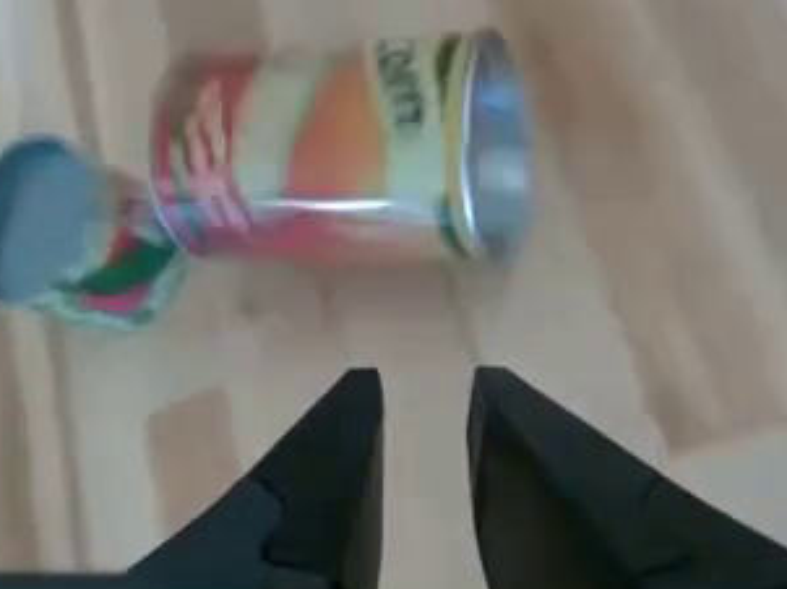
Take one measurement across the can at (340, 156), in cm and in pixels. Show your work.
Actual size ≈ 5.9 cm
Edges: (338, 54), (344, 263)
Size in pixels = √((344 − 338)² + (263 − 54)²) = 209 px
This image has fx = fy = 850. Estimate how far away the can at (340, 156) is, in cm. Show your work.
Depth = focal length × actual size / size in pixels = 850 × 5.9 / 209 = 24.0 cm
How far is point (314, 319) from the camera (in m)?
0.301
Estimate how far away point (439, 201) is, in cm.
22.2
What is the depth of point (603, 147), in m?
0.268
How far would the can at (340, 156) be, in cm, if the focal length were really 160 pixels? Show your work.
Depth = focal length × actual size / size in pixels = 160 × 5.9 / 209 = 4.5 cm
